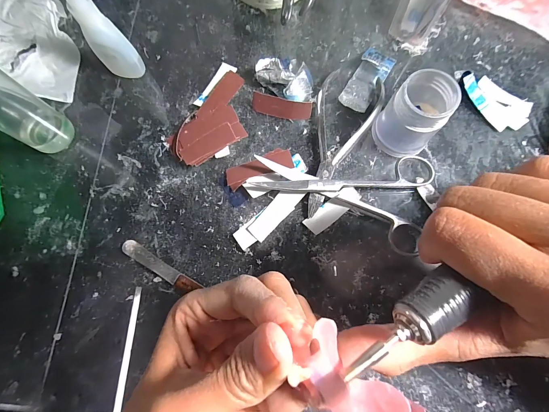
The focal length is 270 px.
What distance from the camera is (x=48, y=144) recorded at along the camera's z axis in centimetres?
22.0

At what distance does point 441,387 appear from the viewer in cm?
17.7

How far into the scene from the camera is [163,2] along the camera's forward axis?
263mm

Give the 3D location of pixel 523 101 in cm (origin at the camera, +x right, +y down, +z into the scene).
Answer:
(20.5, -8.6, 22.1)

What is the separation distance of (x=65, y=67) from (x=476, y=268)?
33.1cm

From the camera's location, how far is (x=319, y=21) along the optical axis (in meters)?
0.252

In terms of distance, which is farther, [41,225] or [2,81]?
[41,225]

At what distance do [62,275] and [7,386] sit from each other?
77 mm

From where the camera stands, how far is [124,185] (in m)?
0.215

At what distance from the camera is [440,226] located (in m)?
0.101

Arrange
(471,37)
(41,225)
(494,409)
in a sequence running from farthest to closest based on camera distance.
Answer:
1. (471,37)
2. (41,225)
3. (494,409)

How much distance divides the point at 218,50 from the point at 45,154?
173 mm

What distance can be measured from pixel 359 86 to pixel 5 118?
10.89 inches

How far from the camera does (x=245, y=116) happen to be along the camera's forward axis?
0.229 metres

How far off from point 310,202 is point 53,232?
7.80 inches

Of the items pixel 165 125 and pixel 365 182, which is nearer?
pixel 365 182

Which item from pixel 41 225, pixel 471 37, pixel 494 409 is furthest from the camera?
pixel 471 37

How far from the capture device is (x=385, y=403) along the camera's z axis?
0.091m

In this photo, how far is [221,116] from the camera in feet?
0.714

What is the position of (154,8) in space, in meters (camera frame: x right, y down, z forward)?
(-0.117, -0.192, 0.261)

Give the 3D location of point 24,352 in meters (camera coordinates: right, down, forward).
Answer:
(-0.175, 0.102, 0.187)

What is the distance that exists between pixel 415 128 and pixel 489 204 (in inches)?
3.87

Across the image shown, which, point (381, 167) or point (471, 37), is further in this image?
point (471, 37)
